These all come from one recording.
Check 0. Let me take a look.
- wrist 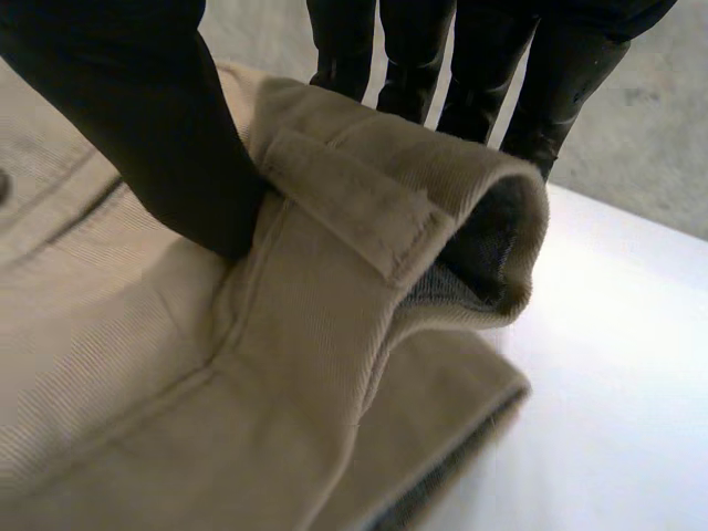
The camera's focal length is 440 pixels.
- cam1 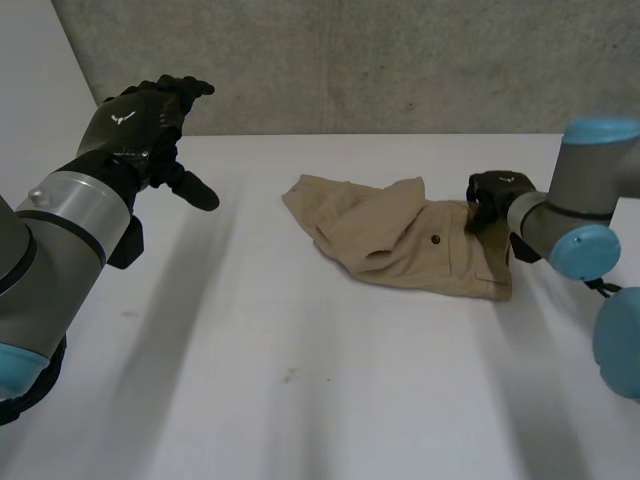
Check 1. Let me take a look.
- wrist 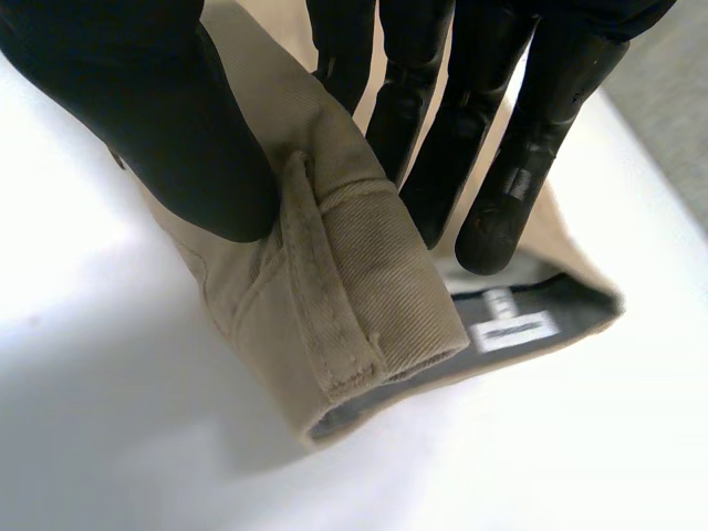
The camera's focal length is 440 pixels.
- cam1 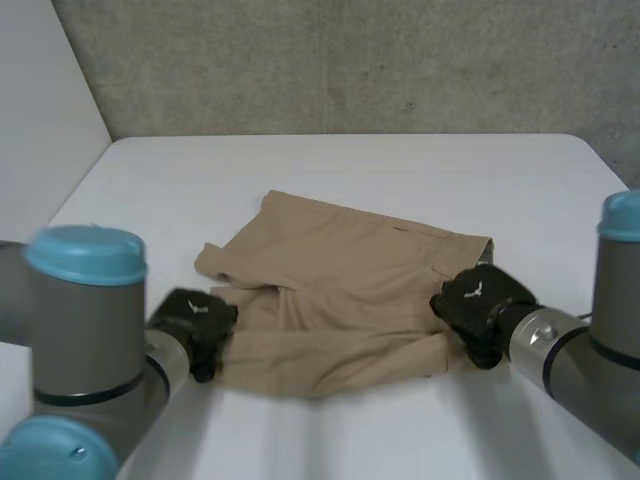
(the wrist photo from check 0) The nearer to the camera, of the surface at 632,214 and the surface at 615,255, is the surface at 615,255.
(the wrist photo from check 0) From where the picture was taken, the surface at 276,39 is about 0.53 m away.
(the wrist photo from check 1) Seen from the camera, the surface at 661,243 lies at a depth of 0.53 m.
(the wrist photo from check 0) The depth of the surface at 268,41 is 0.53 m.
